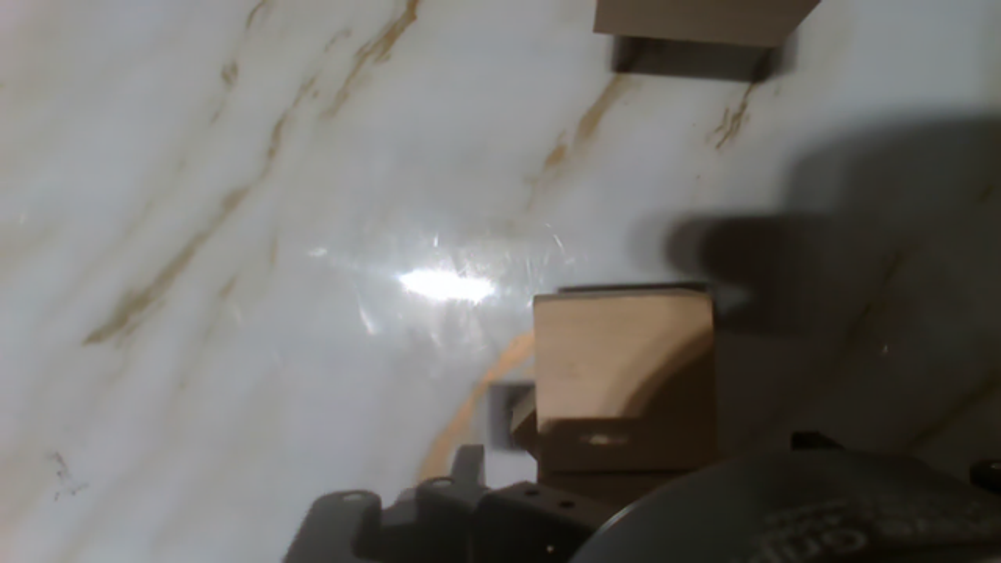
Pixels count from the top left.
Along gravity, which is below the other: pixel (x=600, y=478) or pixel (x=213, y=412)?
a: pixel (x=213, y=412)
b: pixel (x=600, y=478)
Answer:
a
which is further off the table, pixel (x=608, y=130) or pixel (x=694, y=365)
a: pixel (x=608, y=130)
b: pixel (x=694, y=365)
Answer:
b
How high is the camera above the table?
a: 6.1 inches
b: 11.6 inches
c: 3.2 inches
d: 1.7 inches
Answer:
b
